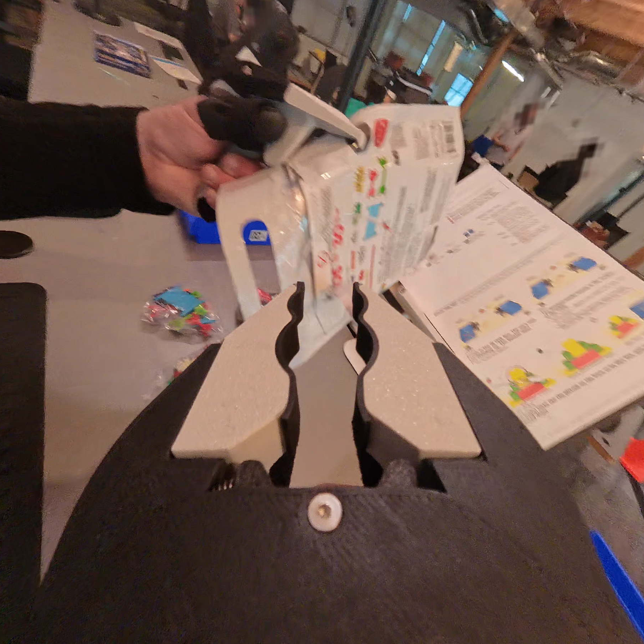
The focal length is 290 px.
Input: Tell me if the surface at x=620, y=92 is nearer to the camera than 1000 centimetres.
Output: Yes
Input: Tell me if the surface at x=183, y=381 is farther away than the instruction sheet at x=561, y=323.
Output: No
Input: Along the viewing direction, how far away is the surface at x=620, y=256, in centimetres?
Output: 476.0
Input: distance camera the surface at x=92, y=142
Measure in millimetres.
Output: 232
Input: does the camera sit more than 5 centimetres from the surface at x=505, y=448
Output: Yes
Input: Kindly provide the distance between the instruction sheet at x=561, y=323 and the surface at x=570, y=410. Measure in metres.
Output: 0.125
